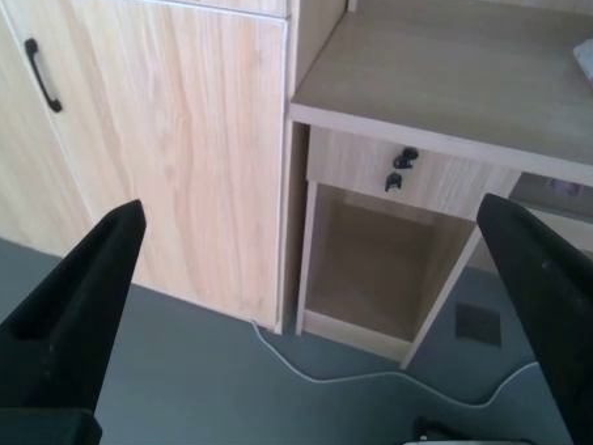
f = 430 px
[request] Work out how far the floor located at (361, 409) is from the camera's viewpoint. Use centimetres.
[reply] The floor located at (361, 409) appears at a camera distance of 94 centimeters.
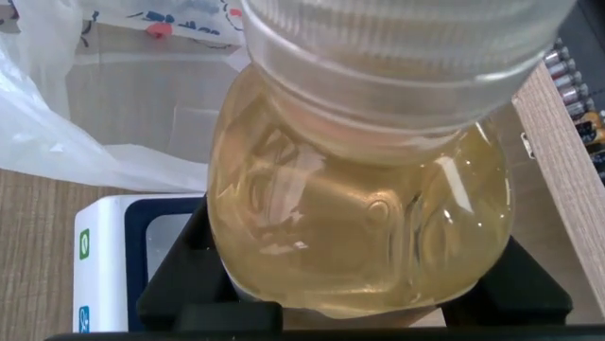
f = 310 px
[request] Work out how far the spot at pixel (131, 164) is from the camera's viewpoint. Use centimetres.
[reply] The spot at pixel (131, 164) appears at a camera distance of 18 centimeters.
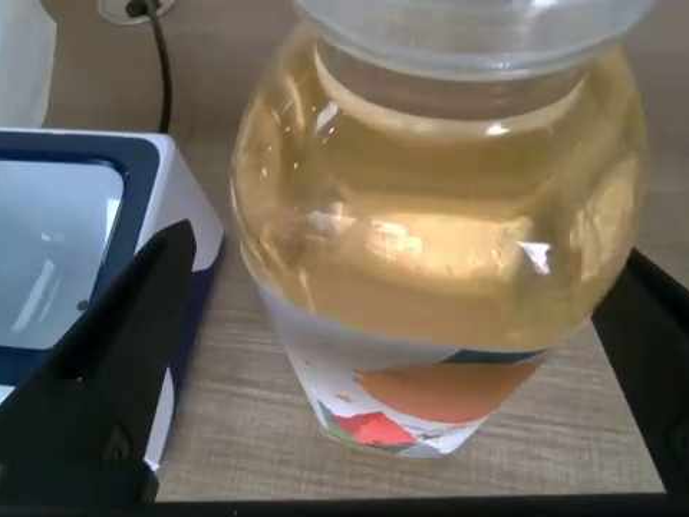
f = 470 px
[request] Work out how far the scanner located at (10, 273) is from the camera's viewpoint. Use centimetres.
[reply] The scanner located at (10, 273) appears at a camera distance of 16 centimeters.
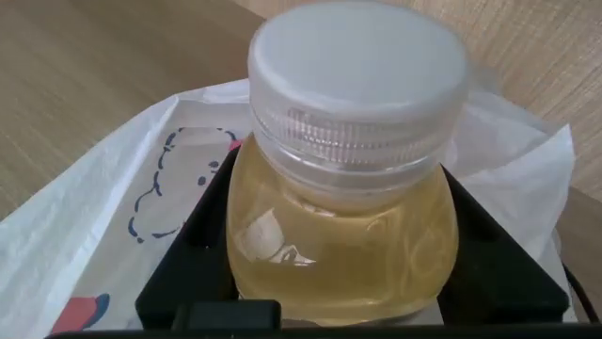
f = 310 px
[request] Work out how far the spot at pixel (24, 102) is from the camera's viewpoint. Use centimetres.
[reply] The spot at pixel (24, 102) appears at a camera distance of 23 centimeters.
